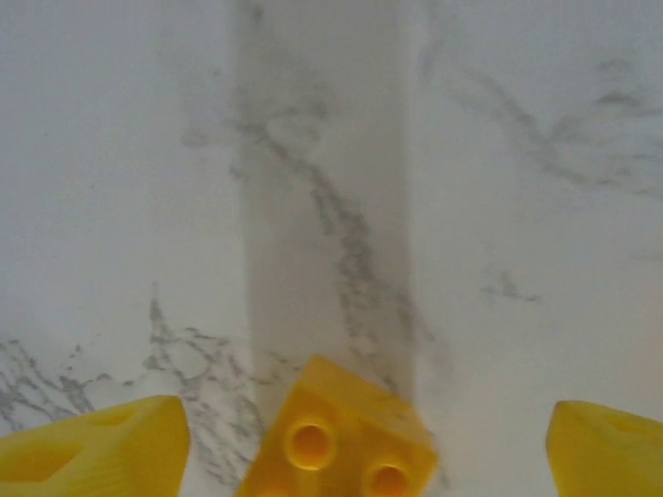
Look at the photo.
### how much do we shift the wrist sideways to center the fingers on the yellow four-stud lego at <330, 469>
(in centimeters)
0.7 centimetres left.

